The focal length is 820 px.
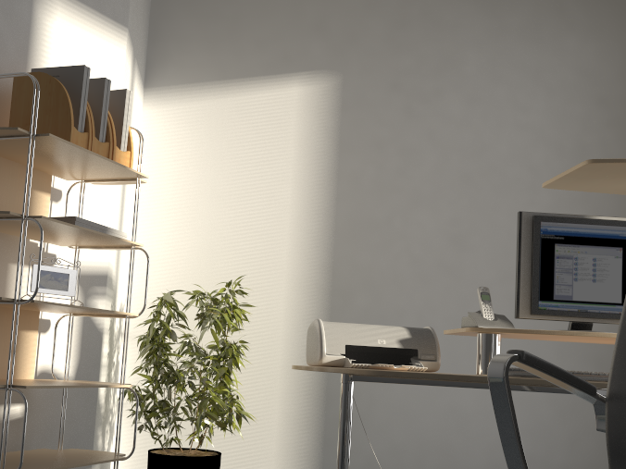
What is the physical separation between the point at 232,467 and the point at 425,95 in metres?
2.26

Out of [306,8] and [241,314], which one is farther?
[306,8]

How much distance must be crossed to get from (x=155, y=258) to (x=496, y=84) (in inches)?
83.4

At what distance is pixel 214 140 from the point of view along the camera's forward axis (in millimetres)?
4402

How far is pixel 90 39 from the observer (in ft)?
11.0

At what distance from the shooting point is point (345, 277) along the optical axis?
437cm

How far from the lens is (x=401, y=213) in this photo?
446 centimetres

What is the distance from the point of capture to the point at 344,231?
4411 mm

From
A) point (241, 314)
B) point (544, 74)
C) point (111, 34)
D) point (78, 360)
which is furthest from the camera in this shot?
point (544, 74)

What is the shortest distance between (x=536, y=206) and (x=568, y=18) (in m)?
1.12

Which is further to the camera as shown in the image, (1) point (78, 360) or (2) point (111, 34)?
(2) point (111, 34)

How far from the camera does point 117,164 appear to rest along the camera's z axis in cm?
278

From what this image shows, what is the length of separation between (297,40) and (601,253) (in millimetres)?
2304

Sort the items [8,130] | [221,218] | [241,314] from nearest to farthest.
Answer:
[8,130] < [241,314] < [221,218]

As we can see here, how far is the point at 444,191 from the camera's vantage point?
4.51 metres

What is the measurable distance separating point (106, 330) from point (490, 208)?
2.19 meters

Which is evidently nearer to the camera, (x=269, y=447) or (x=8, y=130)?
(x=8, y=130)

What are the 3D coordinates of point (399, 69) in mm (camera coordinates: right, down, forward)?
(479, -908, 4581)

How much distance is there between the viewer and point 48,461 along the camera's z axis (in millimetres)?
2611

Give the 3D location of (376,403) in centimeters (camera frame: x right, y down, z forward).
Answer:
(33, 89, 429)

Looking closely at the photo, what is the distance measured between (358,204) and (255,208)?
22.0 inches

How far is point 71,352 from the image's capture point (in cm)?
321

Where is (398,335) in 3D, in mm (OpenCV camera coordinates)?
(292, 345, 2786)
